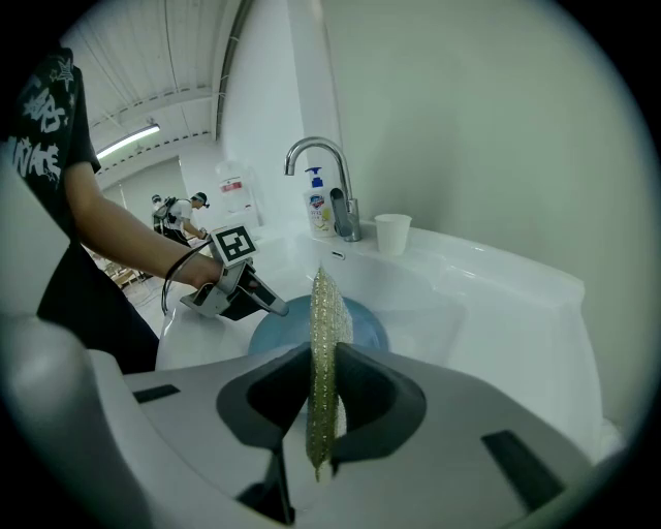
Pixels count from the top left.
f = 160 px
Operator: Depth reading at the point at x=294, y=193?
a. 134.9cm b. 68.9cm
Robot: b. 68.9cm
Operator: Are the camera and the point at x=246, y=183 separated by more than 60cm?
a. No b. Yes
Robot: b. Yes
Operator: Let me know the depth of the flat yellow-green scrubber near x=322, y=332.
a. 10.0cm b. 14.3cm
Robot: a. 10.0cm
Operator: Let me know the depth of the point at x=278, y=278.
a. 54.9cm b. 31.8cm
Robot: a. 54.9cm
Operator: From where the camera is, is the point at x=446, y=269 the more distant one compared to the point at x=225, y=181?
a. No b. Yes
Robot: a. No
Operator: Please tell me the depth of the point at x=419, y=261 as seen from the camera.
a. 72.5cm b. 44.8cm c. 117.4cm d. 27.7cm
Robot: d. 27.7cm
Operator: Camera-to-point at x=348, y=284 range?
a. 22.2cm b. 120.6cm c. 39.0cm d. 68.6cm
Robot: c. 39.0cm
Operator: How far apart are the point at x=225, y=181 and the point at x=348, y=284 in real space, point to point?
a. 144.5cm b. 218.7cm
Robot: a. 144.5cm
